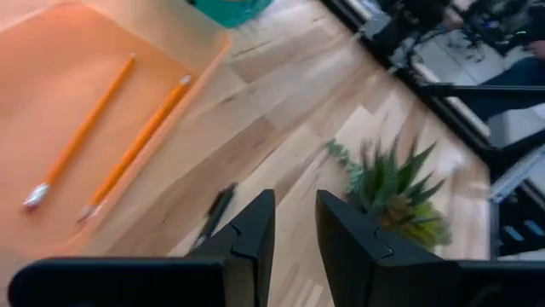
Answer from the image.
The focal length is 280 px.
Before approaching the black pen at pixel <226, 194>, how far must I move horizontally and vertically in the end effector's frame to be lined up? Move 0.058 metres to the left and 0.072 metres down.
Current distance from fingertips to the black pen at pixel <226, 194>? I'd put it at 0.171 metres.
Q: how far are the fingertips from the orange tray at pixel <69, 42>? Around 0.301 metres, I'd say.
